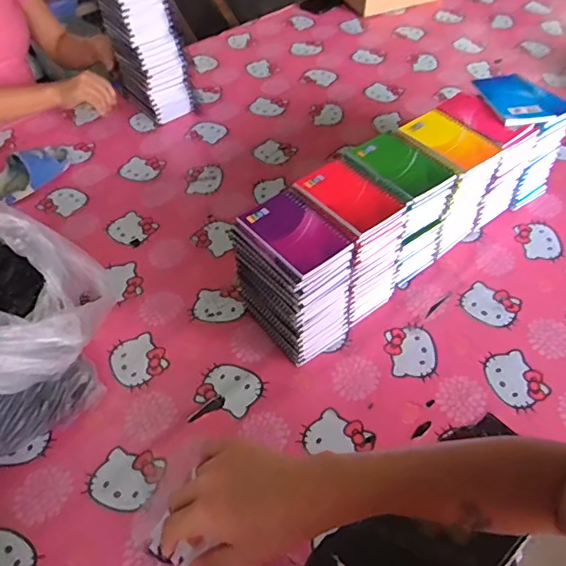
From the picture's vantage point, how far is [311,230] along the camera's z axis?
25.19 inches

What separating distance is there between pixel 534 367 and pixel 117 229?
71.6cm

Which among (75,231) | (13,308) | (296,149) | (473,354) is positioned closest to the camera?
(13,308)

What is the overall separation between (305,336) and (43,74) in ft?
7.17

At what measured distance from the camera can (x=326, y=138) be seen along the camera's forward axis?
1.12m

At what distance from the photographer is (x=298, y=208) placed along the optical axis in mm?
680

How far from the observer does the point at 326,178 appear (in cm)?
72.1

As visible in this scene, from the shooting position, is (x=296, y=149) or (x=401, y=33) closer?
(x=296, y=149)

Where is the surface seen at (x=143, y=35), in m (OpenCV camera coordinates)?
(-0.272, -0.482, 1.024)

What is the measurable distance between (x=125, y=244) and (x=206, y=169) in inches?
9.06

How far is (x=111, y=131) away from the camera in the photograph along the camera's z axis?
1157mm

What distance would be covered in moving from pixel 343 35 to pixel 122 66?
643mm

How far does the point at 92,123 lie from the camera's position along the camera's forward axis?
117.7 cm

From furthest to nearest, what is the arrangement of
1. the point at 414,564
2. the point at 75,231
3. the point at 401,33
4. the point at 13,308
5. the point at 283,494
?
the point at 401,33
the point at 75,231
the point at 13,308
the point at 414,564
the point at 283,494

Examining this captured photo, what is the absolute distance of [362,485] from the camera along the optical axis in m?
0.41

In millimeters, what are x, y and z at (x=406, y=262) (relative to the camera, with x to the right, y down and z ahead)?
(189, -32, 804)

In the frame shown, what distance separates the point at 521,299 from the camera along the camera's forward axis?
2.703 feet

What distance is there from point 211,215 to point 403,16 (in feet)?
3.07

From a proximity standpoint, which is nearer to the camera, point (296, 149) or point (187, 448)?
point (187, 448)

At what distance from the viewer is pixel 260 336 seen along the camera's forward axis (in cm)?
78.0

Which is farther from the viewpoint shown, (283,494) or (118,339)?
(118,339)

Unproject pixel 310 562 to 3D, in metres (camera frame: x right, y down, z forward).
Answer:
(0.031, 0.309, 0.586)

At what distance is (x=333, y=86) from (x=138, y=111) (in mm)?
457
